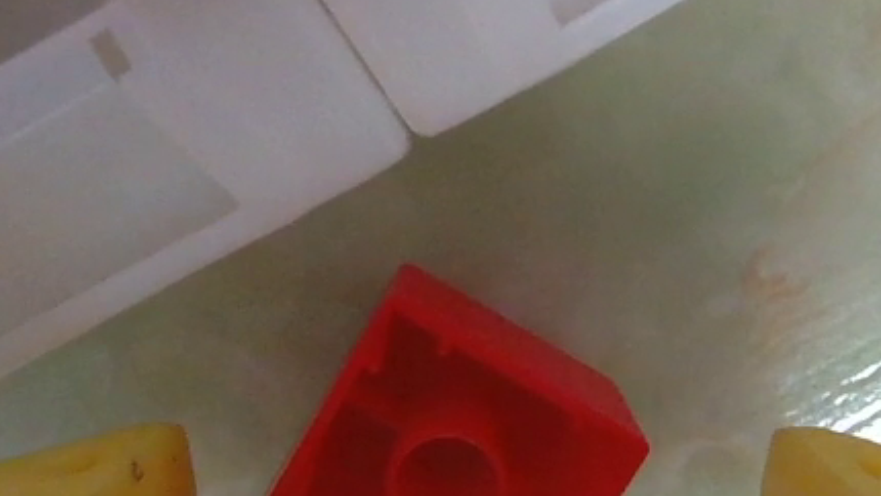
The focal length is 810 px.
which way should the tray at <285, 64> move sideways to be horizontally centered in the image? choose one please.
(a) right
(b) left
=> (a)
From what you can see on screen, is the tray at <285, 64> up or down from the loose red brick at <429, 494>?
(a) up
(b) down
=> (a)
